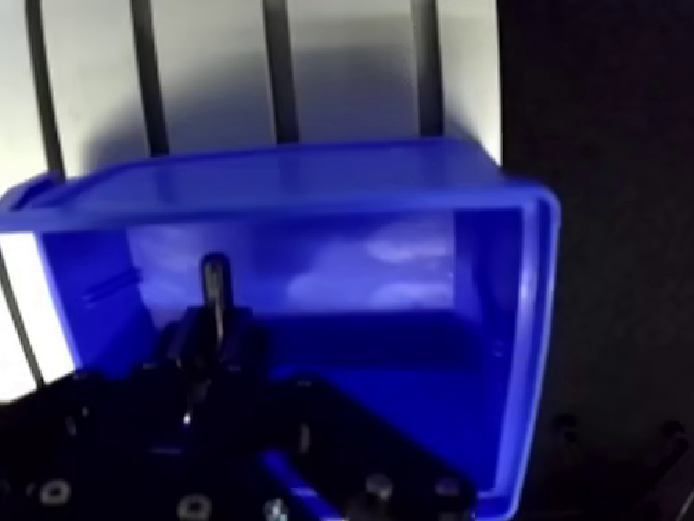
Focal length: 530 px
**Question:** what depth is the spot at pixel (298, 61) at
Give it in cm. Answer in JSON.
**Answer:** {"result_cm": 17.2}

**Question:** Guess how far the spot at pixel (360, 24) is from the lens. Give it in cm. Answer in JSON.
**Answer:** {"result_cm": 16.6}

**Question:** I'd like the distance from the camera to the spot at pixel (434, 272). Give it in cm. Answer in JSON.
**Answer:** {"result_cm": 19.6}

**Question:** What is the depth value of the spot at pixel (317, 299) (cm)? Answer in JSON.
**Answer:** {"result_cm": 20.4}

**Question:** If I'm looking through this camera, how far away is the spot at pixel (572, 90) (cm)? Answer in JSON.
**Answer:** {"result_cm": 99.2}

**Question:** In this picture, how far from the camera is the spot at pixel (456, 39) (cm)? Answer in JSON.
**Answer:** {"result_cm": 16.5}

**Question:** What's the depth of the spot at pixel (412, 392) in this frame (cm)? Answer in JSON.
**Answer:** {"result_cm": 19.6}

